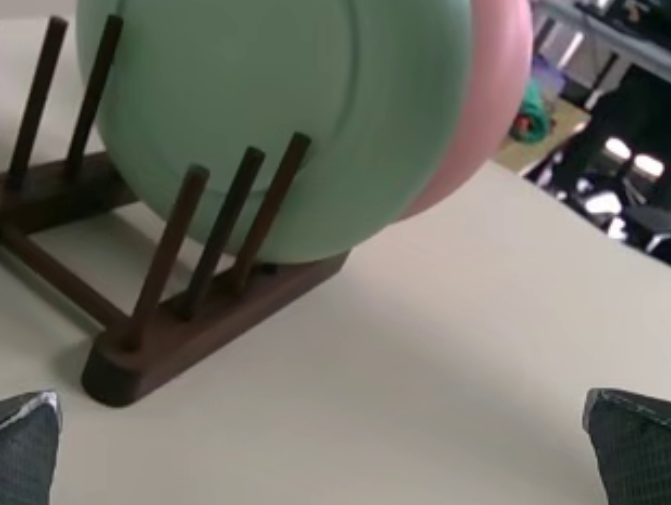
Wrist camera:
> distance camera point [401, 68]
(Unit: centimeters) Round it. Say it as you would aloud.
thirty-three centimetres
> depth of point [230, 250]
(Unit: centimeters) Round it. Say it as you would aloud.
thirty-eight centimetres
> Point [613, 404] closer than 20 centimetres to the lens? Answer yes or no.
yes
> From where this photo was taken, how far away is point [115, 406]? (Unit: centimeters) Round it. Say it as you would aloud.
thirty-one centimetres
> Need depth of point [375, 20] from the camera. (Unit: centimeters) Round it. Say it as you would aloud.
thirty-three centimetres
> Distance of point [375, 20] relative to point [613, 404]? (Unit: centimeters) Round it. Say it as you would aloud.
twenty-five centimetres
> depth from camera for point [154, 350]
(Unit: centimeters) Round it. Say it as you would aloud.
thirty-one centimetres
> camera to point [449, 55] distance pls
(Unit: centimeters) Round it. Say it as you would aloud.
thirty-three centimetres
